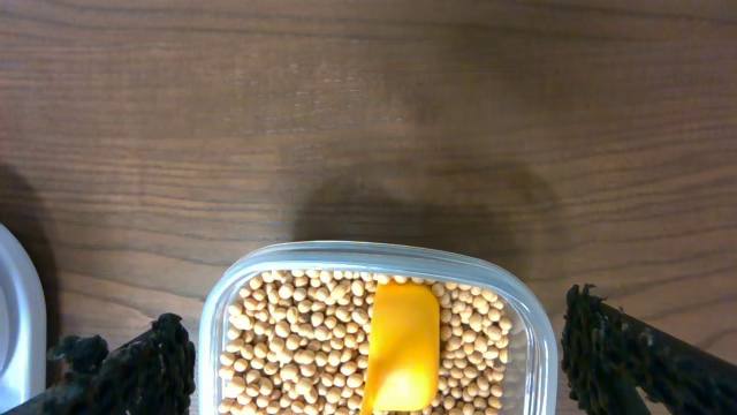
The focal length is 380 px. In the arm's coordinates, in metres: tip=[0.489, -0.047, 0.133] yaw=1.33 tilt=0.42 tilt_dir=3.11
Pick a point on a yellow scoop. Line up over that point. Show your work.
Yellow scoop: pixel (400, 390)
Where the gripper would land: (381, 277)
Offset right in the image ≈ 0.009 m
Offset up in the image ≈ -0.045 m
Image right, in the arm's axes = (cos(yaw), sin(yaw)) = (cos(1.33), sin(1.33)) = (0.238, 0.971)
Image up, in the arm's axes = (-sin(yaw), cos(yaw)) = (-0.971, 0.238)
Move = offset right * image right + offset up * image up = 0.009 * (0.238, 0.971) + (-0.045) * (-0.971, 0.238) = (0.046, -0.002) m
Goal = tip + move = (0.489, -0.047) + (0.046, -0.002) = (0.535, -0.049) m
Distance to move = sqrt(0.046^2 + (-0.002)^2) = 0.046 m
Lined up to begin with (within 0.02 m)? 0.046 >= 0.02, so no
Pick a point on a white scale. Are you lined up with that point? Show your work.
White scale: pixel (21, 294)
Where the gripper would land: (381, 277)
Offset right in the image ≈ -0.235 m
Offset up in the image ≈ -0.027 m
Image right, in the arm's axes = (cos(yaw), sin(yaw)) = (cos(1.33), sin(1.33)) = (0.238, 0.971)
Image up, in the arm's axes = (-sin(yaw), cos(yaw)) = (-0.971, 0.238)
Move = offset right * image right + offset up * image up = -0.235 * (0.238, 0.971) + (-0.027) * (-0.971, 0.238) = (-0.030, -0.235) m
Goal = tip + move = (0.489, -0.047) + (-0.030, -0.235) = (0.459, -0.282) m
Distance to move = sqrt((-0.030)^2 + (-0.235)^2) = 0.237 m
Lined up (within 0.02 m)? 0.237 >= 0.02, so no
